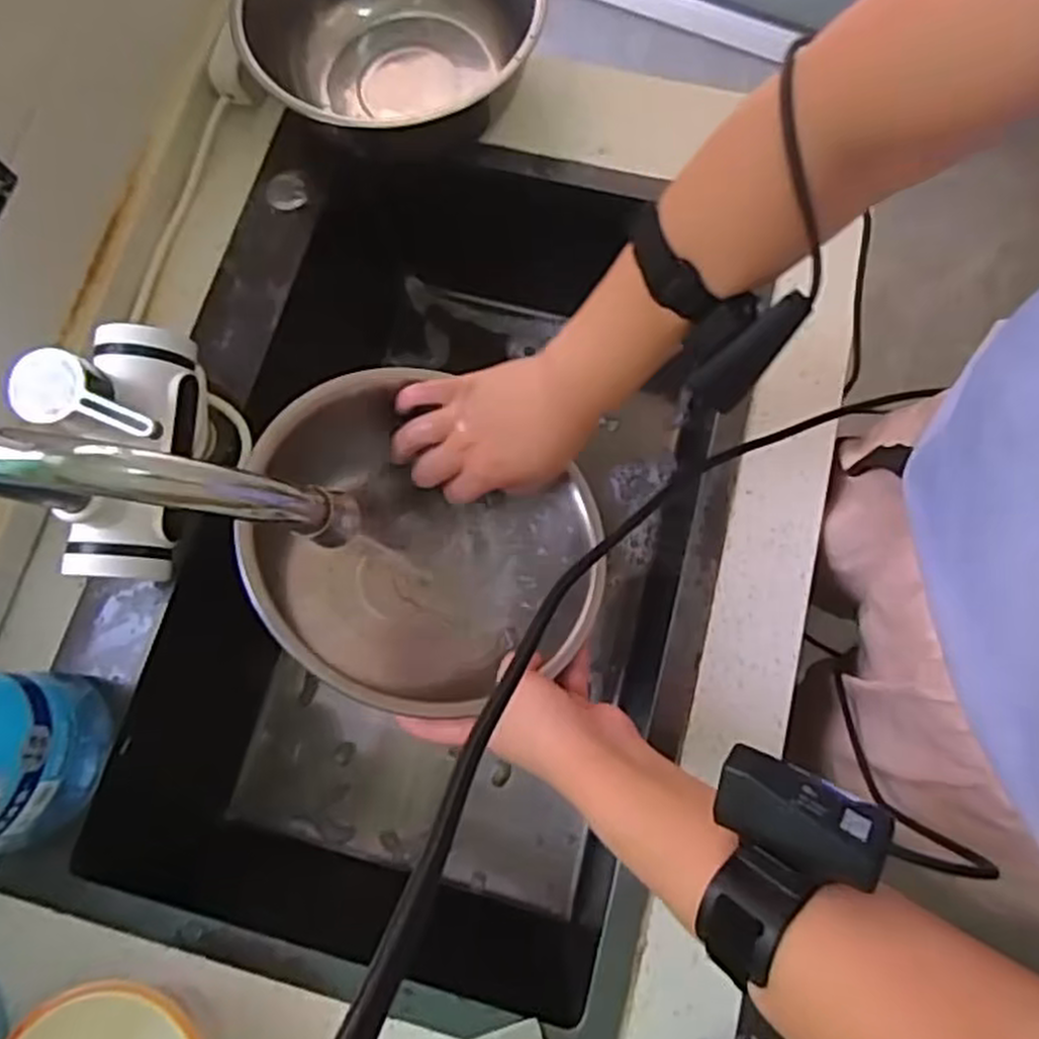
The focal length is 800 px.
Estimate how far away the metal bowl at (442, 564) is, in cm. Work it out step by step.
Opposite edges: (235, 529), (605, 529)
Actual size ≈ 24.5 cm
Size in pixels = 605 - 235 = 370 px
Depth = focal length · actual size / size in pixels = 800 · 24.5 / 370 = 53.0 cm
